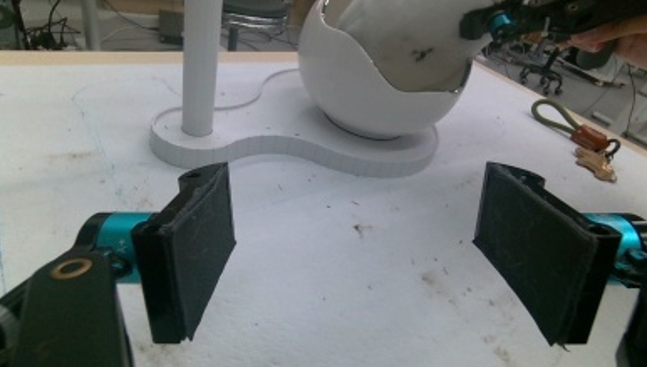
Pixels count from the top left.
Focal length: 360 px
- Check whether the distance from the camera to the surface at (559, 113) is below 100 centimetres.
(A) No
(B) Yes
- B
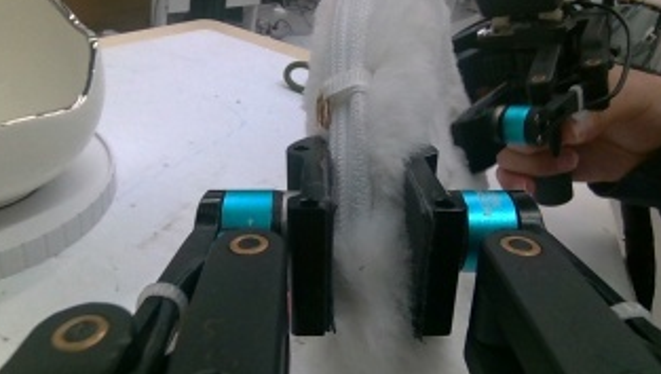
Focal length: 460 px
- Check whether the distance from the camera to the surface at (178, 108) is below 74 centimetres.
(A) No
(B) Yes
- B
